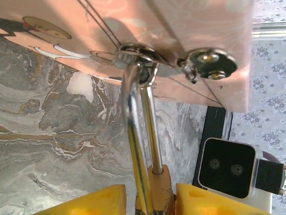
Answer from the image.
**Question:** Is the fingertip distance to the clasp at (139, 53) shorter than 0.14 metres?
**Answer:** Yes.

